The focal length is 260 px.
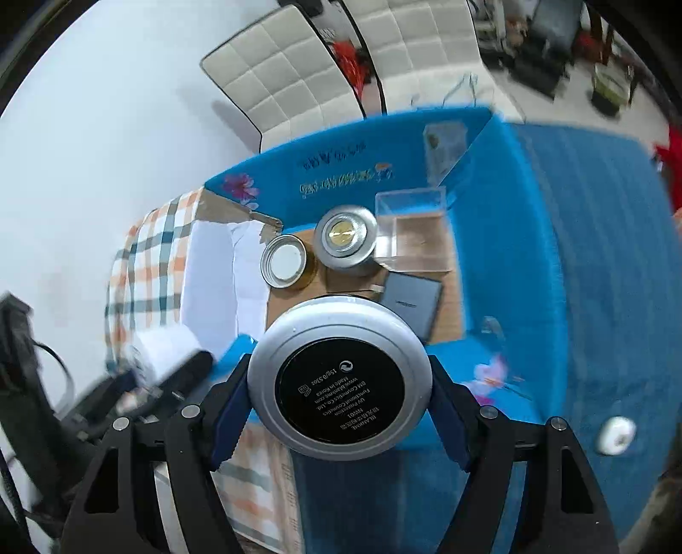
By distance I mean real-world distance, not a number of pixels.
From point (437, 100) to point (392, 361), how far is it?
2.664 feet

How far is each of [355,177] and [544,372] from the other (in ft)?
0.764

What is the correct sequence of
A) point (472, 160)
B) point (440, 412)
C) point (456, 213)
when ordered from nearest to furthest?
point (440, 412) → point (472, 160) → point (456, 213)

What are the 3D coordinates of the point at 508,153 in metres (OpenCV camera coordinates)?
(0.127, -0.102, 0.146)

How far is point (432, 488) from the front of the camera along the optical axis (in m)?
0.206

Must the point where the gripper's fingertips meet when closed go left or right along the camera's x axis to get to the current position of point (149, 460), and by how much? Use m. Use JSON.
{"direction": "left", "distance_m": 0.068}

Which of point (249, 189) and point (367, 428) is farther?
point (249, 189)

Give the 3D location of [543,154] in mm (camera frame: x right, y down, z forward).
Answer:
(247, -161, 210)

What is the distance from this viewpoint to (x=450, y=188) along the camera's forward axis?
22.9cm

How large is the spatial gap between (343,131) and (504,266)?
174 millimetres

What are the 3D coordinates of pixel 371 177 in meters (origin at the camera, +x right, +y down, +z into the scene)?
(0.033, -0.109, 0.240)

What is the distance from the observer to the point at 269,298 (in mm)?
318

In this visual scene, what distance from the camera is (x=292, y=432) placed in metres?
0.093

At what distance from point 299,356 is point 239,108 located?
100.0cm

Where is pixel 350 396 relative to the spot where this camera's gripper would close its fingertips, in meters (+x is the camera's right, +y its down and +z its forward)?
(0.003, 0.003, -0.039)

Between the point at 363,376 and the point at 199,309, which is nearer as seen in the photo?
the point at 363,376

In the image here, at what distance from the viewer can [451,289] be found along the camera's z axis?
0.236 m

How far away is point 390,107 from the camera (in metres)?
0.639

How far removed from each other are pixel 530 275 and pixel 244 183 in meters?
0.284

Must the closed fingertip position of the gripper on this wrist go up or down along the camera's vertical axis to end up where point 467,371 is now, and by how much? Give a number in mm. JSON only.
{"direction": "down", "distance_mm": 29}

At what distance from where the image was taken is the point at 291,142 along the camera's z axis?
0.213 meters

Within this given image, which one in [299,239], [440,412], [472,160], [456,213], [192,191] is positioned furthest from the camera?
[192,191]

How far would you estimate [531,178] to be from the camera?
0.131m

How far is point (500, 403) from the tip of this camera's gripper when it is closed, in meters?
0.116

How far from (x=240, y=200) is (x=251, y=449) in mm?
328

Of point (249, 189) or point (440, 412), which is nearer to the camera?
point (440, 412)

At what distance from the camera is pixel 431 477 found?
0.688 feet
